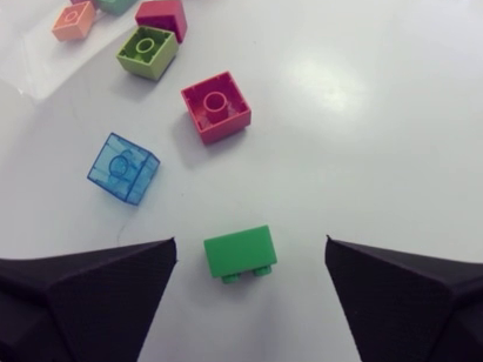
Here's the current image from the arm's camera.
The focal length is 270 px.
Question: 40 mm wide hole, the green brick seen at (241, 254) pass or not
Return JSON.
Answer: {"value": true}

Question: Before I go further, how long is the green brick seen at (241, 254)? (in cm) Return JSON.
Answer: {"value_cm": 3.1}

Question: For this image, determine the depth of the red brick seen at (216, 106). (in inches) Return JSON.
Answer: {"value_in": 6.2}

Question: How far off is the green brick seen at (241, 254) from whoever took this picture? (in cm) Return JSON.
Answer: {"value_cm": 12.1}

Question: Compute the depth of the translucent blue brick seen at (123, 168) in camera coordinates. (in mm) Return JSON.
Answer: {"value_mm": 140}

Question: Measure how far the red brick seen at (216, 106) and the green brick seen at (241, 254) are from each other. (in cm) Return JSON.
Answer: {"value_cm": 8.9}

